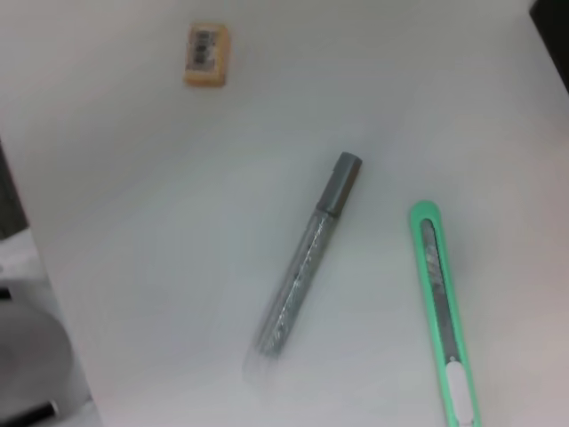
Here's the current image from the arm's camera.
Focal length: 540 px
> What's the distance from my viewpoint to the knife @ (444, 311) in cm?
27.0 centimeters
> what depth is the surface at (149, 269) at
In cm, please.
29.9 centimeters
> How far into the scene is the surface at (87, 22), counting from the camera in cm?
32.2 centimeters
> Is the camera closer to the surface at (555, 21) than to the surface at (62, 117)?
Yes
